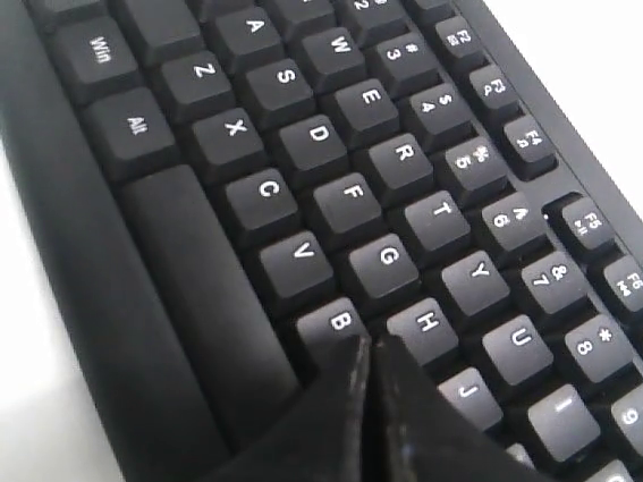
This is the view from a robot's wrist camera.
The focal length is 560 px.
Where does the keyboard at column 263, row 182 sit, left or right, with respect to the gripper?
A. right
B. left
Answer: B
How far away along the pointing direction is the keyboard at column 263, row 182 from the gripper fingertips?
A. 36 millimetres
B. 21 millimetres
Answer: A
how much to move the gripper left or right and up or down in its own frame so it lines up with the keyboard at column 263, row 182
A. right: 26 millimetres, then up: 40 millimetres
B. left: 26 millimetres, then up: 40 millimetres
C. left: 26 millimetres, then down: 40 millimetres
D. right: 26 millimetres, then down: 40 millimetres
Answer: B
